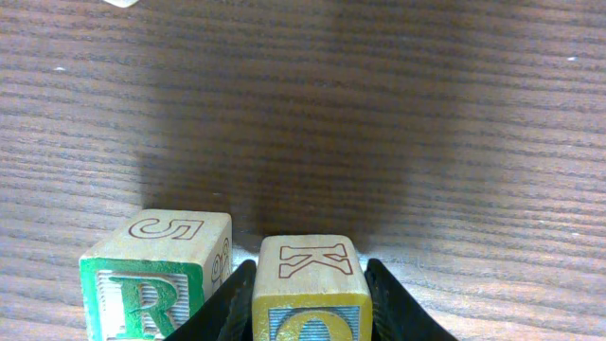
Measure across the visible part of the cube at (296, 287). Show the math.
Physical size: about 2.8 cm
Edges: (254, 287), (367, 287)
Apparent size = 367 - 254 = 113 px
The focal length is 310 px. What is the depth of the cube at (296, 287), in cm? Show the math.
Distance from the camera = focal length * physical size / apparent size = 310 * 2.8 / 113 = 7.7 cm
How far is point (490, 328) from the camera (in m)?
0.114
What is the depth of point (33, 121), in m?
0.093
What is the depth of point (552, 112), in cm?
9.4
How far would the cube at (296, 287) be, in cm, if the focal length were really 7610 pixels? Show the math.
Distance from the camera = focal length * physical size / apparent size = 7610 * 2.8 / 113 = 188.6 cm
